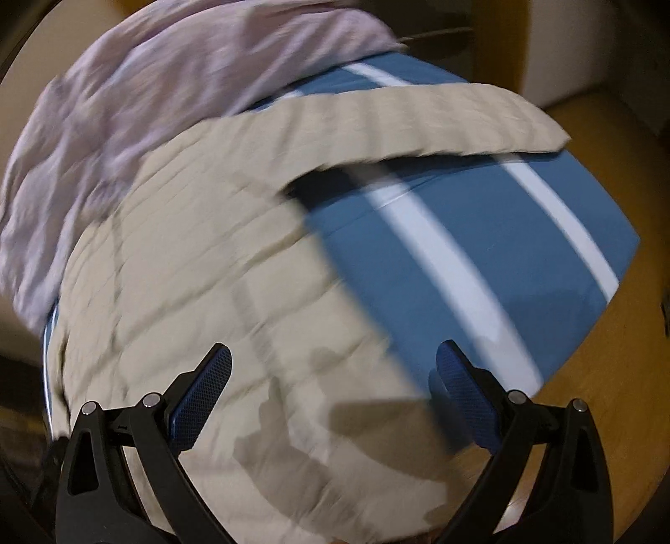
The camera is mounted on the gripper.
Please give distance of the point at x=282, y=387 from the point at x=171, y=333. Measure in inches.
4.5
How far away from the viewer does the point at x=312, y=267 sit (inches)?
6.9
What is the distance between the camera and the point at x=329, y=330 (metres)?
0.156
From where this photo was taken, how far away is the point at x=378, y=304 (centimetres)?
17.7
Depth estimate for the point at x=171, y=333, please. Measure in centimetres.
18.4
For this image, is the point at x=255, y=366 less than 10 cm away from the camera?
Nope
